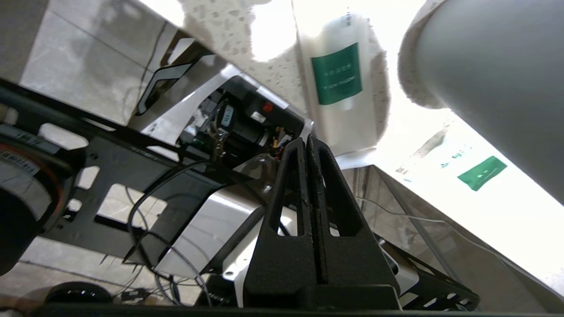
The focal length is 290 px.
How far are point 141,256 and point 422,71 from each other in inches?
12.93

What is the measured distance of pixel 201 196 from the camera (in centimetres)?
29.1

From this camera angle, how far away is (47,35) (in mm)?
846

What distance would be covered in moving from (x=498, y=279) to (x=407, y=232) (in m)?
0.854

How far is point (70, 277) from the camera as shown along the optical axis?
134.3 centimetres

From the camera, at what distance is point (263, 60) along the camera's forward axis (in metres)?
0.157

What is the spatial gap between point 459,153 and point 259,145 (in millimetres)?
740

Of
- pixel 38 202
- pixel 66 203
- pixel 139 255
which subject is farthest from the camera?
pixel 139 255

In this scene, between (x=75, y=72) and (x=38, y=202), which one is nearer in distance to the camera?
(x=38, y=202)

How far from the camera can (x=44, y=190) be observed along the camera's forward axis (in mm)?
225

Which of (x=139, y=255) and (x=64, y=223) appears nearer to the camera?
(x=64, y=223)

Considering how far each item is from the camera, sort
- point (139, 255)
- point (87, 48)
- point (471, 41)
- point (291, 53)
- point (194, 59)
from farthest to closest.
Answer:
point (87, 48), point (194, 59), point (139, 255), point (291, 53), point (471, 41)

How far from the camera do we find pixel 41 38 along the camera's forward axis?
0.849 m

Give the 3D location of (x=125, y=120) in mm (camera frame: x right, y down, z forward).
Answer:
(-550, -153, 1017)

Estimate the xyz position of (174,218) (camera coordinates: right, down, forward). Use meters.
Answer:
(-0.112, 0.058, 0.302)

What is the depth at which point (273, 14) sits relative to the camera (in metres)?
0.144

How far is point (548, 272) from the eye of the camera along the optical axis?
0.364 meters

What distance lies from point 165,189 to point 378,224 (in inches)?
53.94

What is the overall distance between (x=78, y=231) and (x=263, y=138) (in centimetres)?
64.8

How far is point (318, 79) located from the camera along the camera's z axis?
0.155 m

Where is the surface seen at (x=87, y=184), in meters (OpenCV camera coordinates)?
(-0.180, 0.019, 0.267)

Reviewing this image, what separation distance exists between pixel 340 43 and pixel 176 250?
0.277 metres

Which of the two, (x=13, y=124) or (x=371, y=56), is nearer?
(x=371, y=56)
